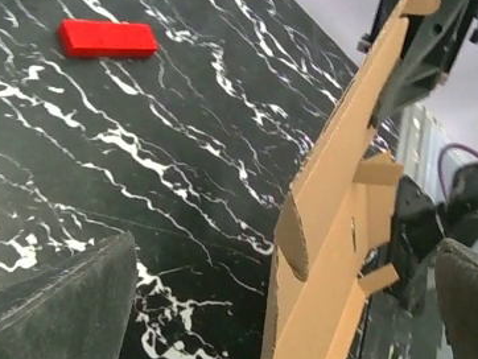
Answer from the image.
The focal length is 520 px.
Q1. To get to the slim brown paper box at [303, 324] in this view, which way must the red block at [85, 40] slide, left or right?
(A) right
(B) left
A1. A

Q2. To reach the slim brown paper box at [303, 324] in this image, which way should the red block at [85, 40] go vertically?
(A) down
(B) up
A2. A

